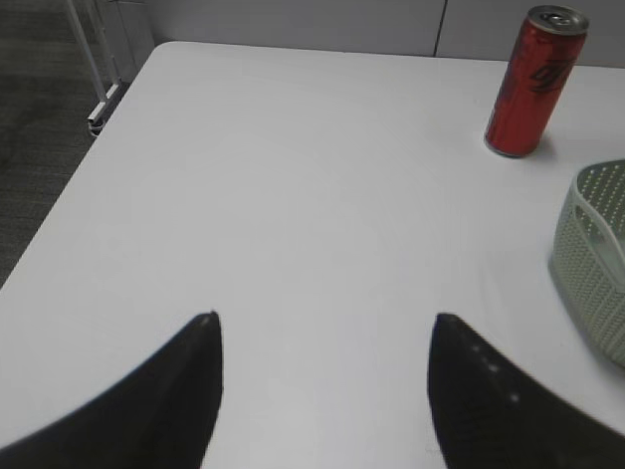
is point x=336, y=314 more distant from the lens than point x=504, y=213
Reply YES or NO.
NO

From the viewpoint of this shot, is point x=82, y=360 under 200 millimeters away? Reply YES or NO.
NO

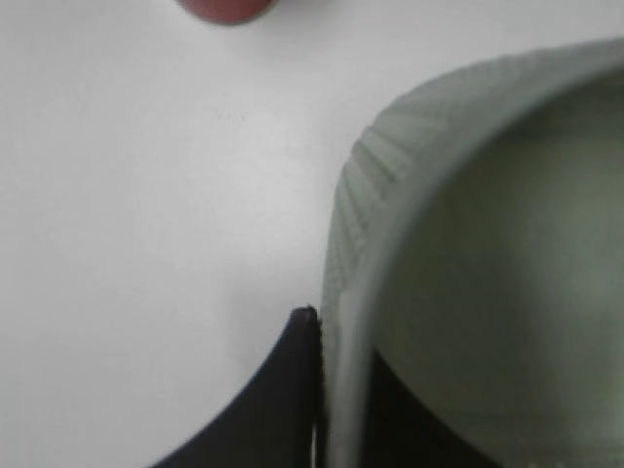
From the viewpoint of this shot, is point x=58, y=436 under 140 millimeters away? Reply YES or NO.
NO

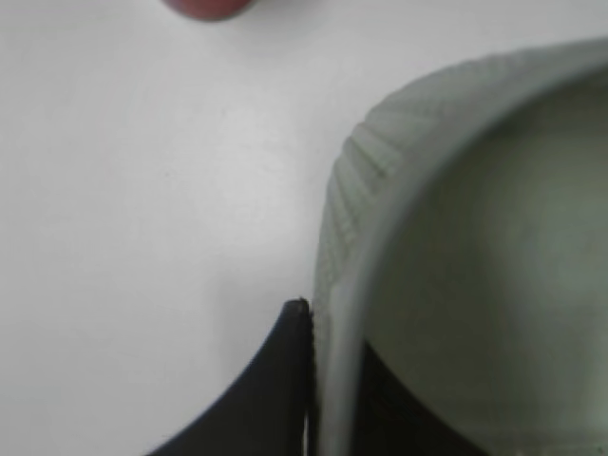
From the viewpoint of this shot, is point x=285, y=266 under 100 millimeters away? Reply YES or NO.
NO

